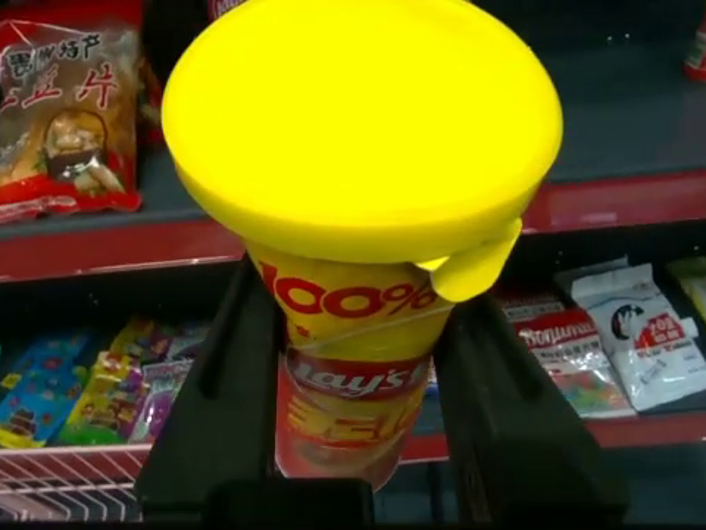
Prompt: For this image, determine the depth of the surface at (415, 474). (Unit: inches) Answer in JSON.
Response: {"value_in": 41.4}

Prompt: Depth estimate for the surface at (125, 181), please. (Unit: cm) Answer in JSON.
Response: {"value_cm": 44.7}

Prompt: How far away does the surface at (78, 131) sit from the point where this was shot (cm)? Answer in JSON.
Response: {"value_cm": 44.2}

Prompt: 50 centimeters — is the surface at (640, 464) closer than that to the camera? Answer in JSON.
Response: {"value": false}

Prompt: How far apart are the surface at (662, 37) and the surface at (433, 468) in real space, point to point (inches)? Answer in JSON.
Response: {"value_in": 34.5}

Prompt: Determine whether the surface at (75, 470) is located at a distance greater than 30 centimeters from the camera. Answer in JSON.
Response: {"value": true}

